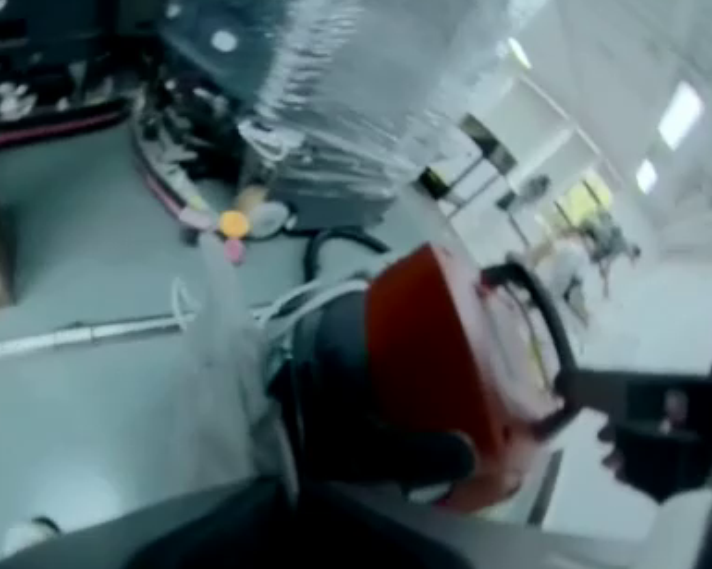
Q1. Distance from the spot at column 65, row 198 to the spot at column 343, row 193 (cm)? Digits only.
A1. 66.4

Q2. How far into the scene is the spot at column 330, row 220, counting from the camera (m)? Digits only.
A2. 0.813

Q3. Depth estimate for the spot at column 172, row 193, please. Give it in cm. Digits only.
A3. 51.8

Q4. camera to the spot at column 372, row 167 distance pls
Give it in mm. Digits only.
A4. 696

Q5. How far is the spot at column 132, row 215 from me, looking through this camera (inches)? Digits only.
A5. 19.6

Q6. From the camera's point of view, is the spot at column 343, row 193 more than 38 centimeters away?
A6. Yes

